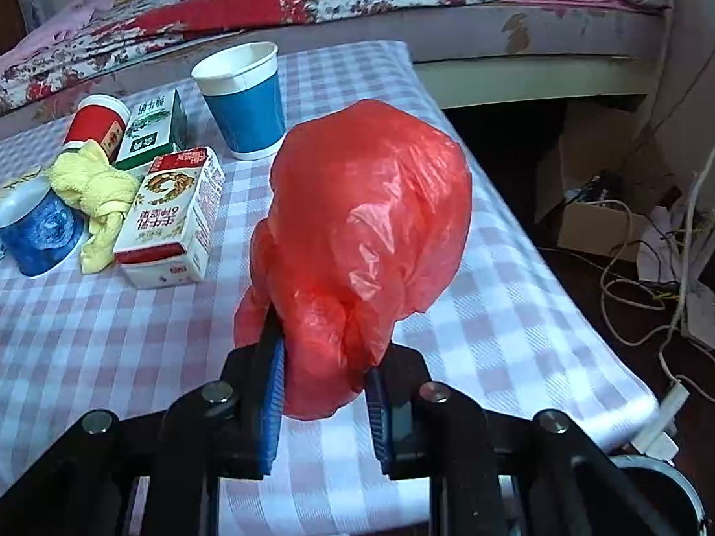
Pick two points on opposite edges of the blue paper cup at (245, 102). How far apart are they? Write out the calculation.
Actual size ≈ 5.8 cm
Endpoints: (214, 118), (280, 85)
Size in the image = sqrt((280 - 214)^2 + (118 - 85)^2) = 74 px
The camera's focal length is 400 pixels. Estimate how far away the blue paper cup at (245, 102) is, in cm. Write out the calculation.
Depth = focal length * actual size / size in the image = 400 * 5.8 / 74 = 31.4 cm
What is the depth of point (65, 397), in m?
0.180
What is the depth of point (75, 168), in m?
0.270
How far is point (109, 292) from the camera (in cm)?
24.1
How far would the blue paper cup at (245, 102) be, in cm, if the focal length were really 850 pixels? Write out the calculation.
Depth = focal length * actual size / size in the image = 850 * 5.8 / 74 = 66.6 cm
